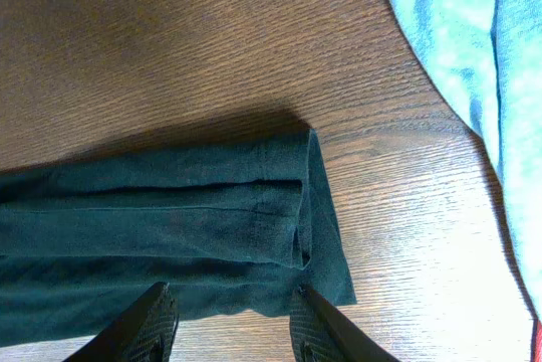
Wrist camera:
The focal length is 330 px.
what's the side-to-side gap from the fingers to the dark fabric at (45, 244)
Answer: Left 13.6 cm.
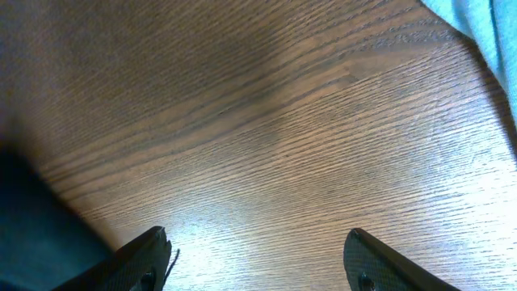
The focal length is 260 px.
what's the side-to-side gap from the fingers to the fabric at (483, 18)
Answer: Right 8.6 cm.
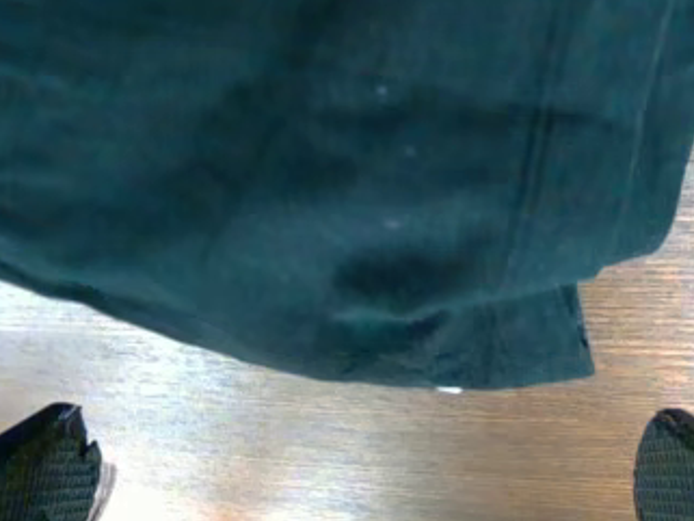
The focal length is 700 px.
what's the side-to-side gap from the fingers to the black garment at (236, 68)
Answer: Left 3.6 cm.
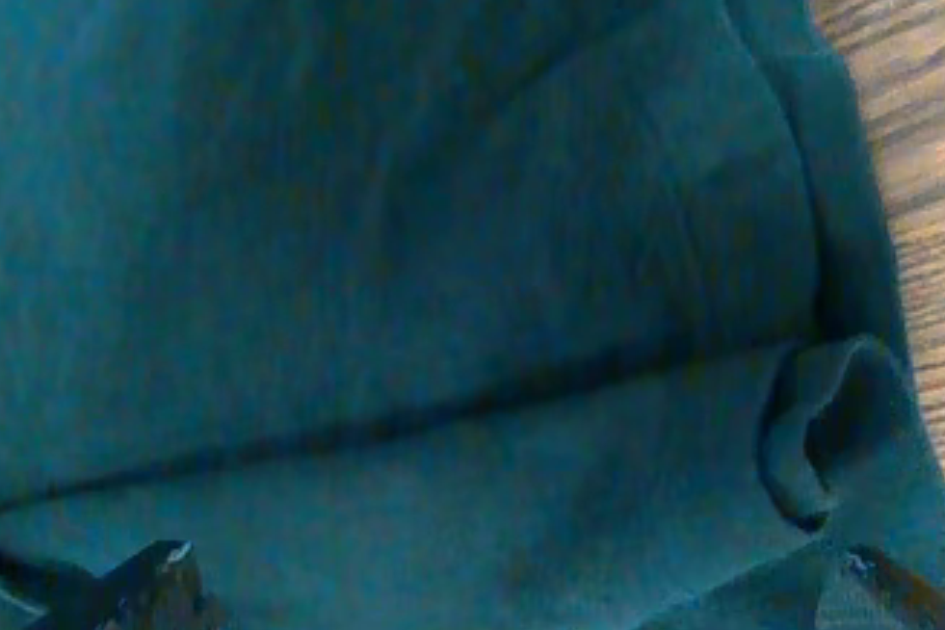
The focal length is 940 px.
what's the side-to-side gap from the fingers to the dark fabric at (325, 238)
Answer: Left 4.4 cm.
